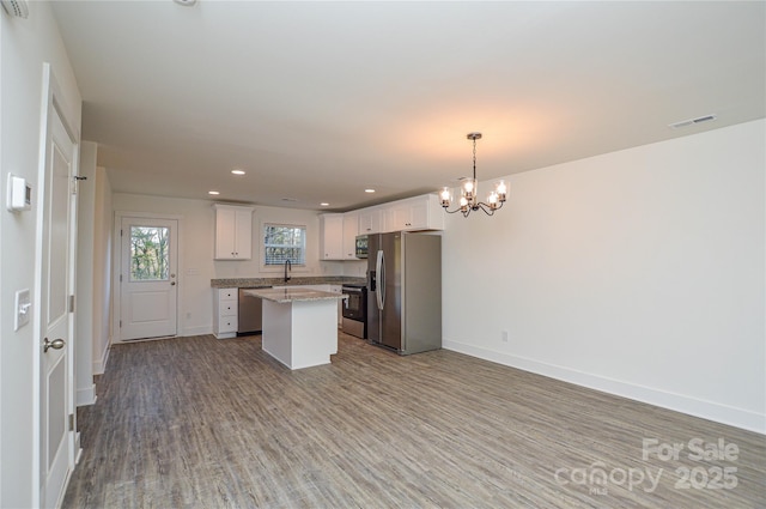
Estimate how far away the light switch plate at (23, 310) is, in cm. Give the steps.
Edges: (23, 289), (22, 327)
Real size ≈ 14.2 cm
Size in pixels = √((23 − 22)² + (327 − 289)²) = 38 px
Focal length ≈ 370 px
Distance = focal length × real size / size in pixels = 370 × 14.2 / 38 = 138.3 cm
